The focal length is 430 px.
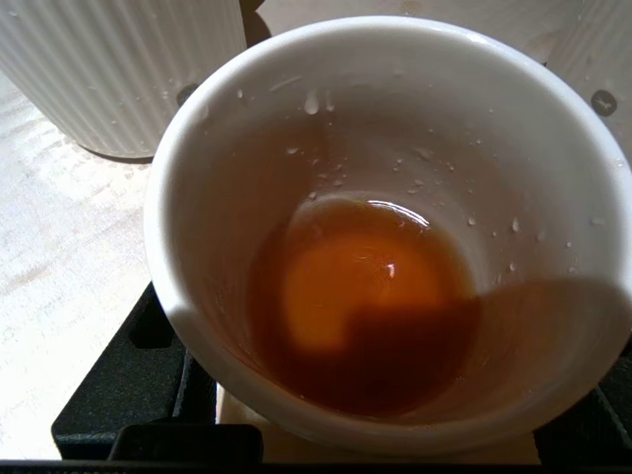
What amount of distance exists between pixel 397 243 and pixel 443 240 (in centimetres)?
1.3

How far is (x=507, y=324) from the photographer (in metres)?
0.095

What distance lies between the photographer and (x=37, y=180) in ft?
0.611

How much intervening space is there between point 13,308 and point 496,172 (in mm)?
175

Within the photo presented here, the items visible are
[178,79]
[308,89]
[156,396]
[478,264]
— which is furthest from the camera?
[178,79]

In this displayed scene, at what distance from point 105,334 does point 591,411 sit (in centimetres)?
15.4

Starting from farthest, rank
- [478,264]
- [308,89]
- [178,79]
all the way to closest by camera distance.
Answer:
[178,79] > [478,264] > [308,89]

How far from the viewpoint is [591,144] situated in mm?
69

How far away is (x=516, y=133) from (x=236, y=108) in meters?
0.056

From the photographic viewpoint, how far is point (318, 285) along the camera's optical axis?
12.5 cm

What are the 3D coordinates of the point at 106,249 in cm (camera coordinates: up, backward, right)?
(-0.5, -17.3, -8.4)

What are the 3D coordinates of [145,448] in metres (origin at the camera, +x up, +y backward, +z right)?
(-0.030, -0.061, -0.024)

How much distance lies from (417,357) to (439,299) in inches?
0.69

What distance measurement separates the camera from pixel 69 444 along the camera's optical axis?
6.4 centimetres

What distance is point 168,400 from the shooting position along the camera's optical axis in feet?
0.223

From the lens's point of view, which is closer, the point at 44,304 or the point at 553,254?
the point at 553,254

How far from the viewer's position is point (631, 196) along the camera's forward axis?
0.065 metres

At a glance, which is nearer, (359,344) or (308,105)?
(308,105)

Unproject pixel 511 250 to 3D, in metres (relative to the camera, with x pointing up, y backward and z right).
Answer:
(-0.003, -0.097, 0.046)

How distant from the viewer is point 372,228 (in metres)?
0.127

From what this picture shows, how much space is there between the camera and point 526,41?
0.702 feet

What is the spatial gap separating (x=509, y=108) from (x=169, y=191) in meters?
0.065

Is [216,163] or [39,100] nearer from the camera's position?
[216,163]
